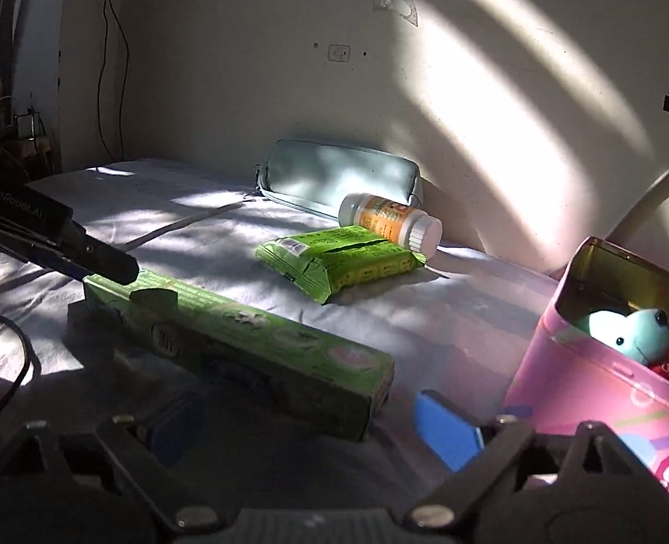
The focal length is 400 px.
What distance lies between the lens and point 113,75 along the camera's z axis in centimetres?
71.3

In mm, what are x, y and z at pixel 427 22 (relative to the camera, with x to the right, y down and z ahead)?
(115, -305, 409)

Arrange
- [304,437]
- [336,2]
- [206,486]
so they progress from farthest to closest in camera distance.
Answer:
[336,2], [304,437], [206,486]

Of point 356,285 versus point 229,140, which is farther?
point 229,140

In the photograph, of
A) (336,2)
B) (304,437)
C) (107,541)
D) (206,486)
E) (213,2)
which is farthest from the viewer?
(213,2)

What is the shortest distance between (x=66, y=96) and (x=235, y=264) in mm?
686

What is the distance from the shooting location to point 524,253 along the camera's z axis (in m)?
0.448

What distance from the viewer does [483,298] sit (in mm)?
341

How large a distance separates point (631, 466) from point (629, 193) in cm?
41.9

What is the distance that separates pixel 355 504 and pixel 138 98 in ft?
2.743

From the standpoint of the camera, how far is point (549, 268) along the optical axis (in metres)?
0.435

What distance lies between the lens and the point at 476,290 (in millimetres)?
354

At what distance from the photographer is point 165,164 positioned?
0.670m

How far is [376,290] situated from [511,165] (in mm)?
245

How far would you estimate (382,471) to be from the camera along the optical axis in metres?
0.163

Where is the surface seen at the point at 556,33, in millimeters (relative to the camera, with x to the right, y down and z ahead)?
(248, -270, 338)

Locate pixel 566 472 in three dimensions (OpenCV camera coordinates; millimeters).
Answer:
(47, 39, 63)

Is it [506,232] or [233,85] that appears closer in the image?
[506,232]

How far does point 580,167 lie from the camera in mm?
379

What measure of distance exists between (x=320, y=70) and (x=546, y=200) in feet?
1.106

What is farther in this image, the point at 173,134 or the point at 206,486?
the point at 173,134

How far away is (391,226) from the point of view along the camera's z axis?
0.391 metres

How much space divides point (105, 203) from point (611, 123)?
0.616 meters
